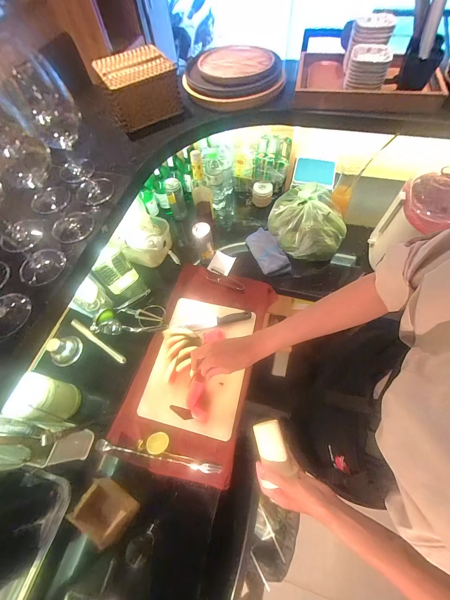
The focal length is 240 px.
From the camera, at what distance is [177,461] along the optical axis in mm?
568

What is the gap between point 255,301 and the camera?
0.772 m

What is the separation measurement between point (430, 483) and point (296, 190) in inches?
31.44

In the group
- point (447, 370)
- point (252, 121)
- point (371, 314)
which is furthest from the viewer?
point (252, 121)

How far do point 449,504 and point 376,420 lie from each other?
0.460 ft

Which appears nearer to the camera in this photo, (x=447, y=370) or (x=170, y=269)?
(x=447, y=370)

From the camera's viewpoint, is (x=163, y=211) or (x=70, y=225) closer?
(x=70, y=225)

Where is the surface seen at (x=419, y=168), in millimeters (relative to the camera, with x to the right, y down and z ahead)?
(666, -452, 836)

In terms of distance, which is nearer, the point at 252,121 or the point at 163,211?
the point at 252,121

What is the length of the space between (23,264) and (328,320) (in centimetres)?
54.0

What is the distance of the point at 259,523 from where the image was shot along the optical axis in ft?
2.594

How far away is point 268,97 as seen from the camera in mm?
616

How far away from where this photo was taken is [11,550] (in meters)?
0.447

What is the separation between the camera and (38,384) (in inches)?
21.78

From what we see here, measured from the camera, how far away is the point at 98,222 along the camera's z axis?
0.504 meters

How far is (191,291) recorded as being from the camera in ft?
2.527

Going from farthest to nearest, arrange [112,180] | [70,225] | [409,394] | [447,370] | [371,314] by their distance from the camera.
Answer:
[112,180], [70,225], [371,314], [409,394], [447,370]

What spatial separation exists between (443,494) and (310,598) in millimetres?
1283

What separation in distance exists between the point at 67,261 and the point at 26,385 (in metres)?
0.306

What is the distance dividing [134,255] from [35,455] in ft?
1.794

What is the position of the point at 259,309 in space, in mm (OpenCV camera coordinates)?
(109, 31, 766)

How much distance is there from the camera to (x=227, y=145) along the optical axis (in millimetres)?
855

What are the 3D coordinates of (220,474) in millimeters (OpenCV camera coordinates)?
(-11, 401, 560)
